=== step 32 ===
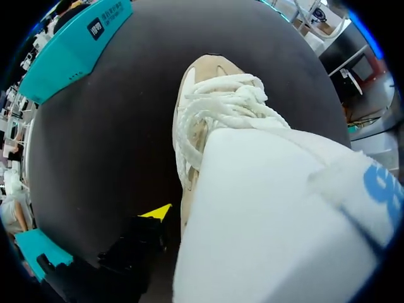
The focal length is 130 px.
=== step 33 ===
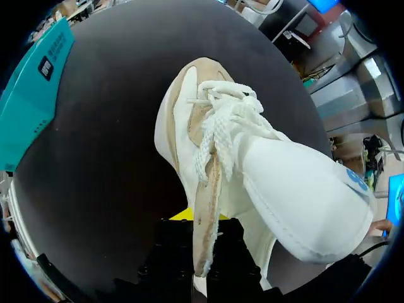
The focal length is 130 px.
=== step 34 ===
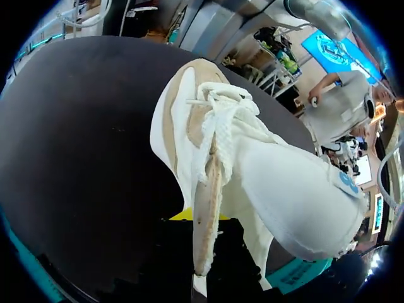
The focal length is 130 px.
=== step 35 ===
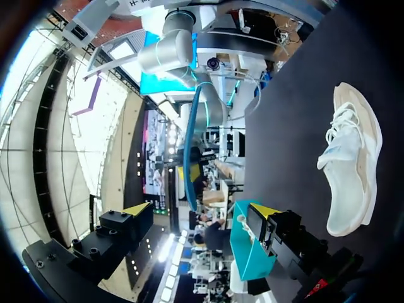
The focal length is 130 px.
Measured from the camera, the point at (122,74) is 148 inches away.
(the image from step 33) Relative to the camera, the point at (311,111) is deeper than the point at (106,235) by 5 inches.
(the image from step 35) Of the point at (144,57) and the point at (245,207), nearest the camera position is the point at (144,57).
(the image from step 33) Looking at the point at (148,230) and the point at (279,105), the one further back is the point at (279,105).
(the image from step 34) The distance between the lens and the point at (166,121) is 5 inches.
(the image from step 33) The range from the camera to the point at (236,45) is 9 inches.
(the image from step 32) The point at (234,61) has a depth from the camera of 7 inches.
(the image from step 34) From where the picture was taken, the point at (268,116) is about 16 inches away.
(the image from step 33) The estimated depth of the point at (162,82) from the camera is 7 inches.
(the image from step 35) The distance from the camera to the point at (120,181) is 196 inches.
